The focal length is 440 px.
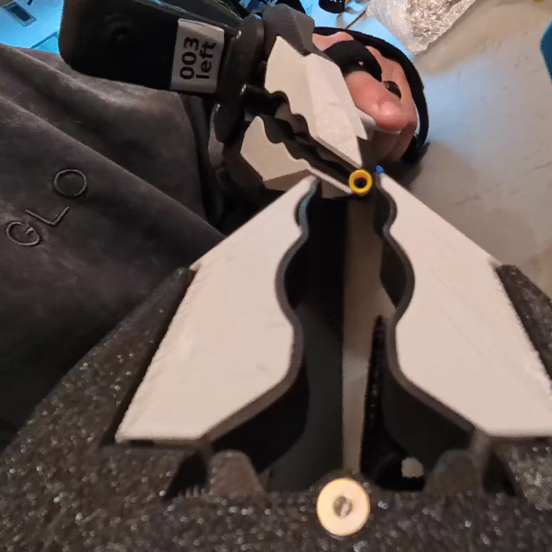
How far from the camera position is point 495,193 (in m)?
0.211

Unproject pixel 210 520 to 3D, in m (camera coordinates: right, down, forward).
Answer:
(-0.006, 0.027, 0.056)

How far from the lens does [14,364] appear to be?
1.009 ft

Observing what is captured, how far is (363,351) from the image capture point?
228 millimetres

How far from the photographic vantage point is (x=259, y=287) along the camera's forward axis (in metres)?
0.092

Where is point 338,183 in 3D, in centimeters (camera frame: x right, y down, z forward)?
(2.5, -3.4, 15.4)

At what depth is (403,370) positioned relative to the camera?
0.236ft

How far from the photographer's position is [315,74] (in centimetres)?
16.9

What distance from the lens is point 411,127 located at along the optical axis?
244 mm

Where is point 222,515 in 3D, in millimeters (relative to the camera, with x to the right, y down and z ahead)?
(-5, 27, 56)

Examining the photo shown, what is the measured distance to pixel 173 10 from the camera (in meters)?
0.233

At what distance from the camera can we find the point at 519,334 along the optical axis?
7.4 cm
